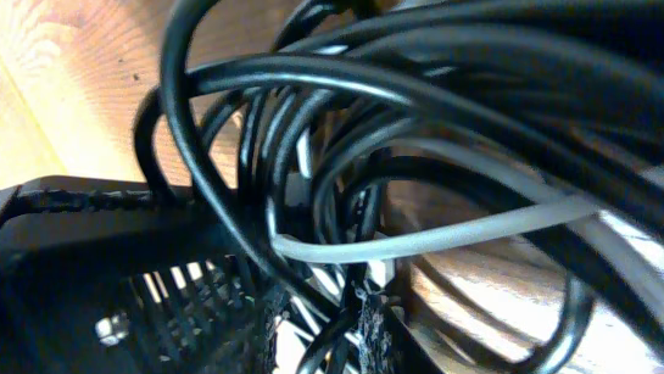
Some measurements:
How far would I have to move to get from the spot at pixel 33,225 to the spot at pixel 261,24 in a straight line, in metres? 0.071 metres
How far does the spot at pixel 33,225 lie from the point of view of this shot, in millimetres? 76 millimetres
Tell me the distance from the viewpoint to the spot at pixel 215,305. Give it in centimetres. 9.7 centimetres
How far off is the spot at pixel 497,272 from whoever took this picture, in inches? 3.5 inches
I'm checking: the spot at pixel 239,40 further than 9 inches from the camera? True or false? false
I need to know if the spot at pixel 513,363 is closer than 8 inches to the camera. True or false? true
